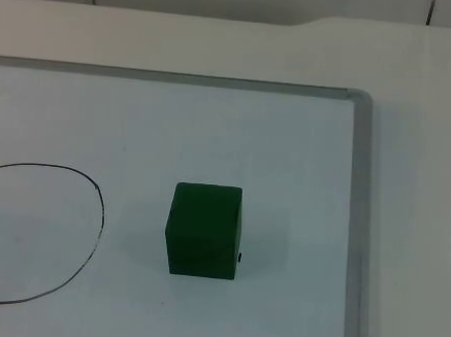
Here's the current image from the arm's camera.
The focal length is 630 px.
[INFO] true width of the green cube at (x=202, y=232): 0.05 meters
